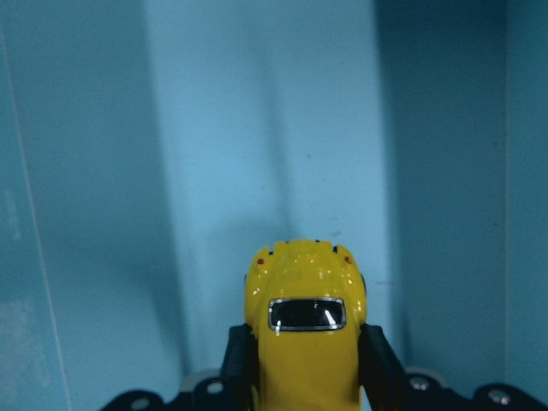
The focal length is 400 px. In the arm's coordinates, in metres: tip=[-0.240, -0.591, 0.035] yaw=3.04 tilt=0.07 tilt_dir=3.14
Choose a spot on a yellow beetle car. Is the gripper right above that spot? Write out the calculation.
Yellow beetle car: at (305, 286)
Going straight down, the gripper lands at: (305, 351)
Gap right in the image ~ -0.002 m
Gap up in the image ~ 0.032 m
Image right, in the arm's axes = (cos(yaw), sin(yaw)) = (cos(3.04), sin(3.04)) = (-0.995, 0.101)
Image up, in the arm's axes = (-sin(yaw), cos(yaw)) = (-0.101, -0.995)
Move = gap right * image right + gap up * image up = -0.002 * (-0.995, 0.101) + 0.032 * (-0.101, -0.995) = (-0.001, -0.032) m
New position = tip + move = (-0.240, -0.591) + (-0.001, -0.032) = (-0.241, -0.623) m
Distance to move = sqrt((-0.001)**2 + (-0.032)**2) = 0.032 m
Lined up (within 0.02 m)? 0.032 >= 0.02, so no
